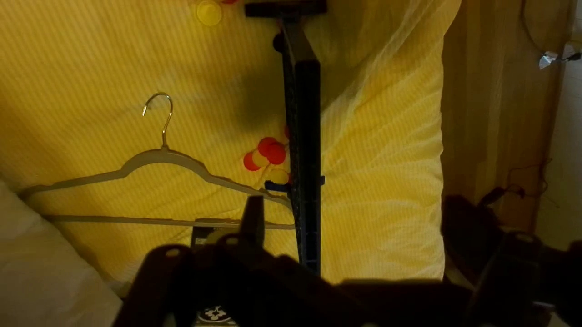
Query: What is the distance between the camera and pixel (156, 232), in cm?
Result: 55
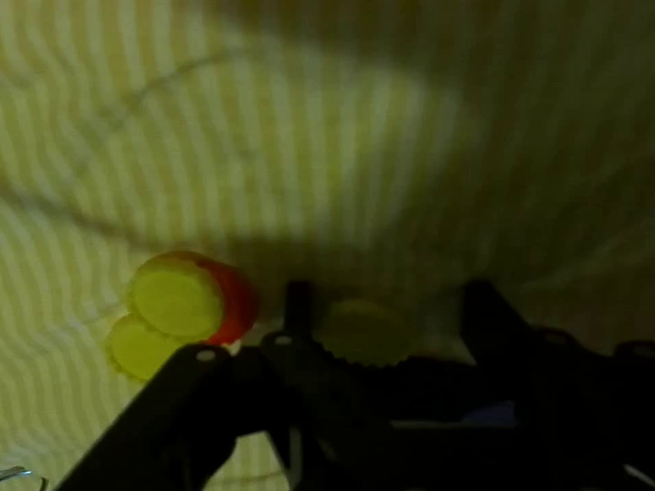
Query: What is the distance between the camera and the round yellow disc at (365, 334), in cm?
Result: 16
